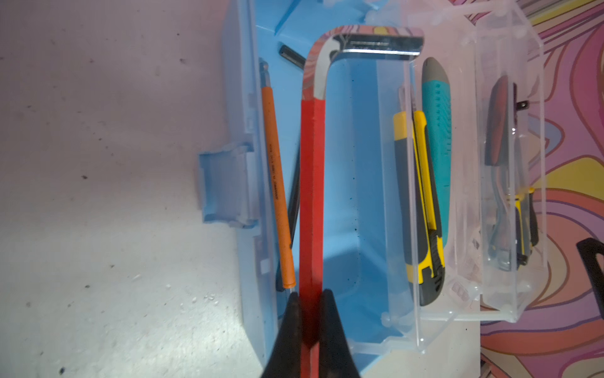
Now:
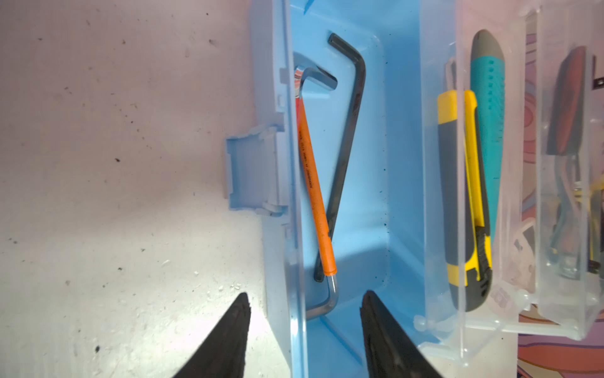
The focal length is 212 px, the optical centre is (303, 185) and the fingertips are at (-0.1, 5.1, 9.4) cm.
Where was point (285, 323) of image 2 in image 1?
[259, 329]
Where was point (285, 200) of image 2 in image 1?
[256, 215]
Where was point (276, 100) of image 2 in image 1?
[246, 123]
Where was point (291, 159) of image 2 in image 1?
[260, 177]
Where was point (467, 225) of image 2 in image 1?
[419, 229]
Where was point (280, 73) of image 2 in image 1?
[249, 98]
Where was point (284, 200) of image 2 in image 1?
[254, 214]
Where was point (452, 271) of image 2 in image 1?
[409, 270]
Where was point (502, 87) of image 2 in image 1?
[448, 106]
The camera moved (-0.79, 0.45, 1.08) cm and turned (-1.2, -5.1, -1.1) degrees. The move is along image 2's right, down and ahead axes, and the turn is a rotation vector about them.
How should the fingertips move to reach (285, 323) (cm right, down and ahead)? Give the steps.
Match in image 1: (259, 329)
Lens distortion: small
With the camera's turn undone = (259, 329) rotated by (1.2, 5.1, 1.1) degrees = (276, 320)
Shift in x = 276 - 285 = -9 px, too small to triangulate
Depth by eye ≈ 11.4 cm
Right of the camera ≈ -1.0 cm
Down from the camera ≈ 6.9 cm
From the fingertips = (right, down, depth) - fingertips = (-1.0, 6.9, 11.4) - (-0.1, 5.1, 9.4) = (-0.9, 1.8, 2.0) cm
Between the fingers? no
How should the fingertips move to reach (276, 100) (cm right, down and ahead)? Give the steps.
Match in image 1: (246, 123)
Lens distortion: small
With the camera's turn undone = (246, 123) rotated by (1.2, 5.1, 1.1) degrees = (267, 119)
Shift in y = 119 - 100 = 19 px
Pixels from centre = 119 - 185 = -66 px
Depth = (focal length * move down - pixels from centre * move ahead) / shift = (212 * 0.45 - (-66) * 1.08) / 19 = (95.4 - (-71.28)) / 19 = 166.68 / 19 = 8.8 cm
Right of the camera ≈ -1.1 cm
Down from the camera ≈ -3.3 cm
From the fingertips = (right, down, depth) - fingertips = (-1.1, -3.3, 8.8) - (-0.1, 5.1, 9.4) = (-1.0, -8.4, -0.6) cm
Between the fingers? no
